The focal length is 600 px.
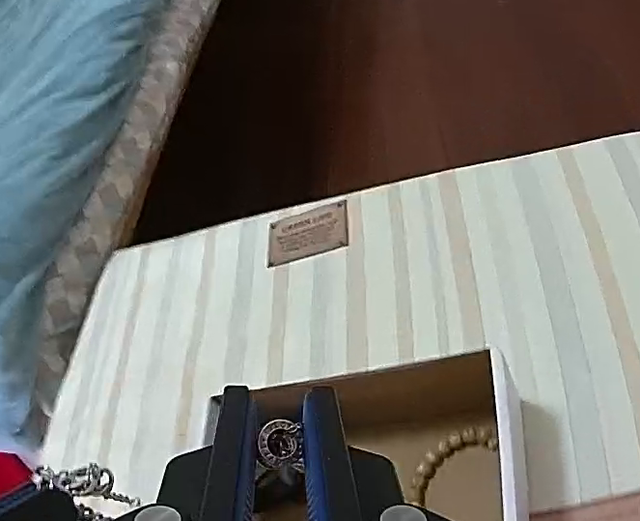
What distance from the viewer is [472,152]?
3.644 ft

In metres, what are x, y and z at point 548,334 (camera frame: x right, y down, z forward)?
(0.144, 0.047, 0.354)

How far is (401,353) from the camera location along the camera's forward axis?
397mm

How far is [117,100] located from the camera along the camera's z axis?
0.778 metres

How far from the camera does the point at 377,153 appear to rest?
4.014ft

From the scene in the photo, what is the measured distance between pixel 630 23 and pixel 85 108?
1.109m

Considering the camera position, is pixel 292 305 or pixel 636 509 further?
pixel 292 305

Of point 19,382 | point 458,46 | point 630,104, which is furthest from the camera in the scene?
point 458,46

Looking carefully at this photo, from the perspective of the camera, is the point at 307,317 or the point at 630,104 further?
the point at 630,104

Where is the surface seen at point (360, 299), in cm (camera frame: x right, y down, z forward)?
(3.0, 2.8, 43.9)

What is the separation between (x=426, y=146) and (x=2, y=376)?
2.966ft

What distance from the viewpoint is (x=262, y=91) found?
1.572m

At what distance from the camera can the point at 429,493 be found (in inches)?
12.92

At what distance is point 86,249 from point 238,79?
1.102 metres

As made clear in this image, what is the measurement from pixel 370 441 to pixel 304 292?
0.470 ft

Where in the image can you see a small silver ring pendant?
[280, 443]

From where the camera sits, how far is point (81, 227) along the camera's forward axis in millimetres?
695

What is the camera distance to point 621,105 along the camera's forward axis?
3.286 ft
